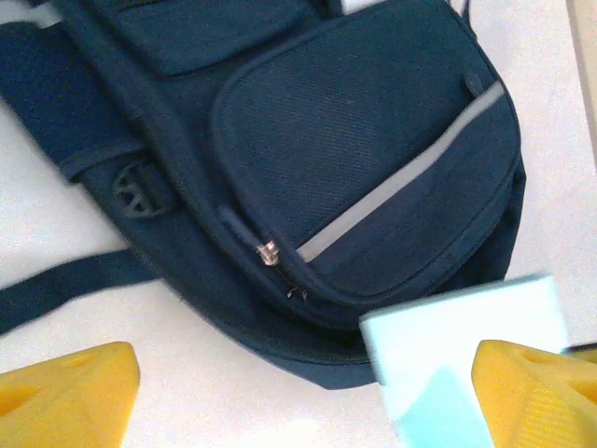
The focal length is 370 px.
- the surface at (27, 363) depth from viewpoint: 214 millimetres
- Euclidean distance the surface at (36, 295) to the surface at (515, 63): 563 millimetres
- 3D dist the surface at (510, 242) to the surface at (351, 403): 196 millimetres
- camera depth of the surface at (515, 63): 471 millimetres
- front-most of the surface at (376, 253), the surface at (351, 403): the surface at (376, 253)
